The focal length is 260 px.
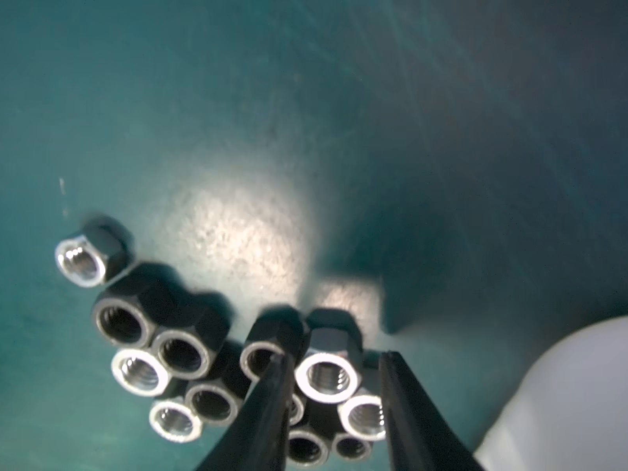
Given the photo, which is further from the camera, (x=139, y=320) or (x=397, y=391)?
(x=139, y=320)

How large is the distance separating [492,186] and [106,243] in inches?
5.44

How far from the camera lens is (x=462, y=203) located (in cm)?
8.4

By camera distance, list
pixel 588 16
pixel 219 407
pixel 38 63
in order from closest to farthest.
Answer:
pixel 588 16 → pixel 38 63 → pixel 219 407

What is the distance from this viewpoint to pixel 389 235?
0.091m

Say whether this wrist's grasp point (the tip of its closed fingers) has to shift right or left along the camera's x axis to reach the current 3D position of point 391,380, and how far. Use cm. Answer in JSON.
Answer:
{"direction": "right", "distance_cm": 1.8}

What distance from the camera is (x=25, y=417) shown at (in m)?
0.152

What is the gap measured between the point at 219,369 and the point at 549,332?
13.0 cm

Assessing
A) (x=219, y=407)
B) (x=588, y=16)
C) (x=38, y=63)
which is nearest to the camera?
(x=588, y=16)

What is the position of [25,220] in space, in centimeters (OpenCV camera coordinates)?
(-11.3, -0.6, 11.0)

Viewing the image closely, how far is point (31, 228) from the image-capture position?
0.364 feet

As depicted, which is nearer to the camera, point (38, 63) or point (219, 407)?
point (38, 63)

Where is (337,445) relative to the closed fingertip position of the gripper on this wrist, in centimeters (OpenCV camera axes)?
(0.4, 3.3, 1.6)

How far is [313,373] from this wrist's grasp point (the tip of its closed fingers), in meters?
0.008

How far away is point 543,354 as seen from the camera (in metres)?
0.098

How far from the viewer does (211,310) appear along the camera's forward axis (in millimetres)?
111

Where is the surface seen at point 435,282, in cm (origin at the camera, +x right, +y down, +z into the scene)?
(4.5, 1.6, 9.5)

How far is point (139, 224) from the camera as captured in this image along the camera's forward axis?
0.104 metres

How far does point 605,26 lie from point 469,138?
40mm

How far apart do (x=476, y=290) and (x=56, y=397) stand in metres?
0.204

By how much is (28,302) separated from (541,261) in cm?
20.8

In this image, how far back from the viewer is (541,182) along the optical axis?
7.9 centimetres

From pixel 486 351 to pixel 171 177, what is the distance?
5.27 inches

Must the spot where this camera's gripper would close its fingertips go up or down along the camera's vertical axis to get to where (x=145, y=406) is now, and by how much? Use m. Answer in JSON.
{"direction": "down", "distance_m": 0.030}

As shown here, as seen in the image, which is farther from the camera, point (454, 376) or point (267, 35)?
point (454, 376)

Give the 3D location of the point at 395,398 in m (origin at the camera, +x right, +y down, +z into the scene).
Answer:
(0.023, 0.043, 0.075)

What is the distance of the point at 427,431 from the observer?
61 mm
